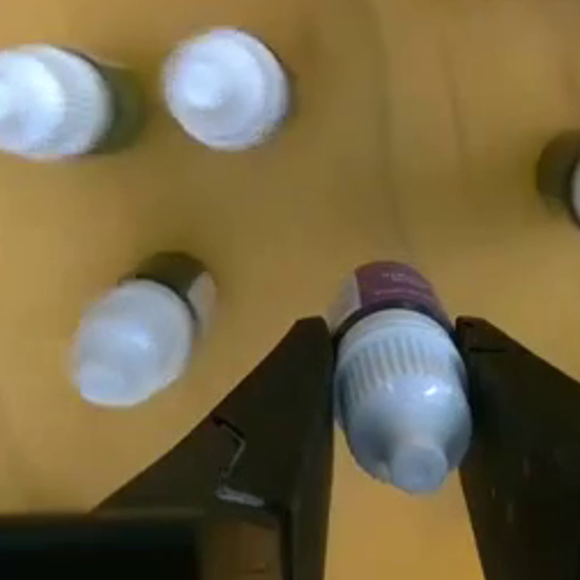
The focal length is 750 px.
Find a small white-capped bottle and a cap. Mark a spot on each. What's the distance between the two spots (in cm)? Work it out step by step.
Small white-capped bottle: pixel (141, 327), depth ≈ 11.3 cm
Cap: pixel (224, 67), depth ≈ 10.5 cm
Difference in the image plane ≈ 4.0 cm
Depth difference = 11.3 - 10.5 = 0.8 cm
Straight-line distance = √(difference in the image plane² + depth difference²) = √(4.0² + 0.8²) = 4.1 cm
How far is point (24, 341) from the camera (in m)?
0.156
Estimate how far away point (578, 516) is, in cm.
6.7
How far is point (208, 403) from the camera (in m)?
0.158
